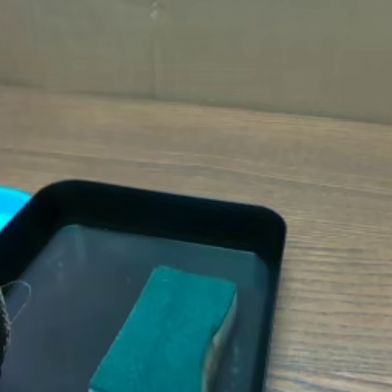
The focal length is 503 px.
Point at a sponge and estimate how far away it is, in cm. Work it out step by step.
Location: (166, 334)
Endpoints: (123, 323), (208, 356)
Size in the image = √((208 − 123)² + (356 − 323)²) = 91 px
Physical size ≈ 5.1 cm
Distance from the camera = focal length × physical size ÷ size in the image = 503 × 5.1 ÷ 91 = 28.2 cm
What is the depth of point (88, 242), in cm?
38.5
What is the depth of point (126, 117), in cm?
59.7
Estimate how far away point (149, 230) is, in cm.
39.2
